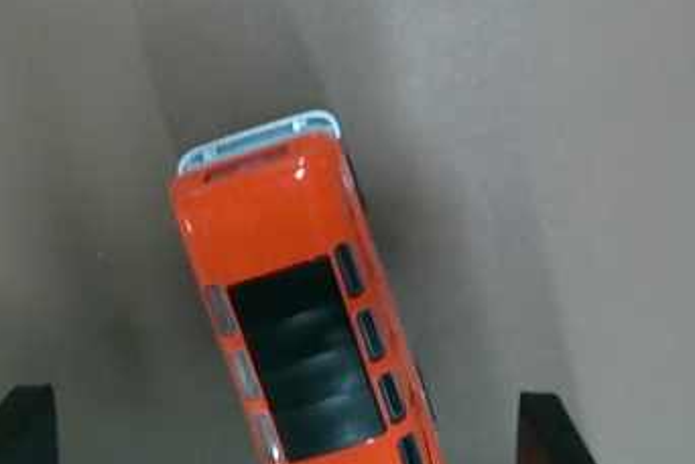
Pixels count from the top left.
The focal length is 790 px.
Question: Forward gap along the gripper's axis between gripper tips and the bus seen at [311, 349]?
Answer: It's 1.5 inches.

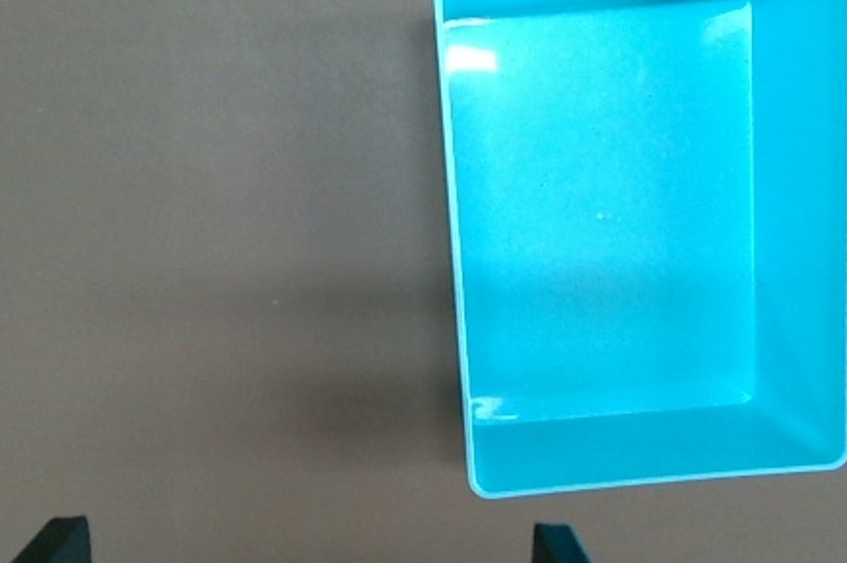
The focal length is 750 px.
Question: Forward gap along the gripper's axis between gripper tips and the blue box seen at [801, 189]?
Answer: It's 13.0 inches.

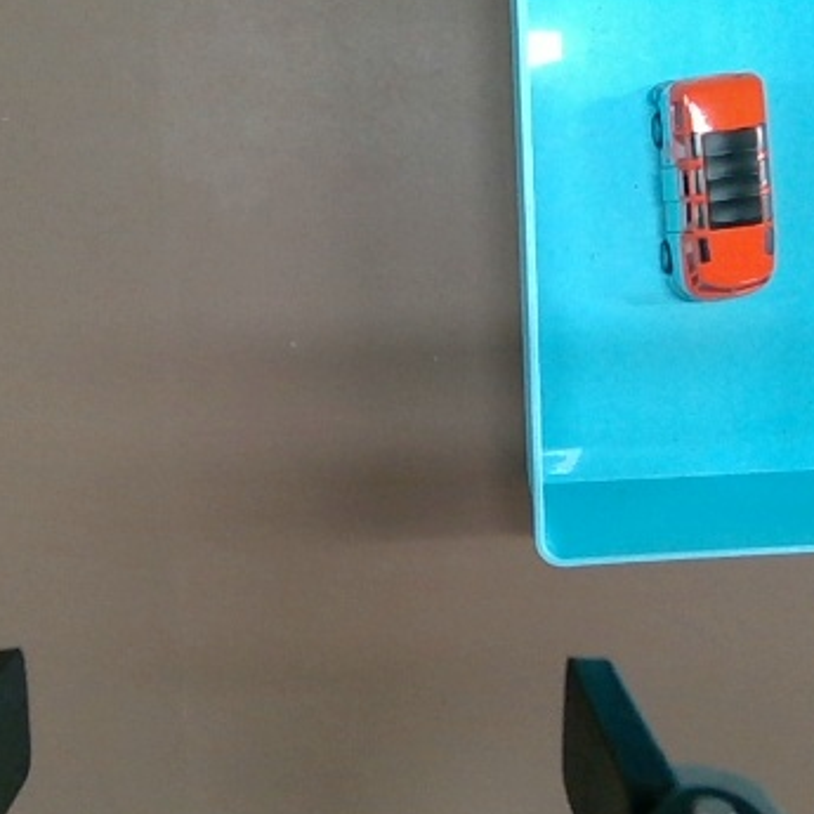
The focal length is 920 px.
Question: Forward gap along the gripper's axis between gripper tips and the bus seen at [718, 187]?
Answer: It's 12.8 inches.

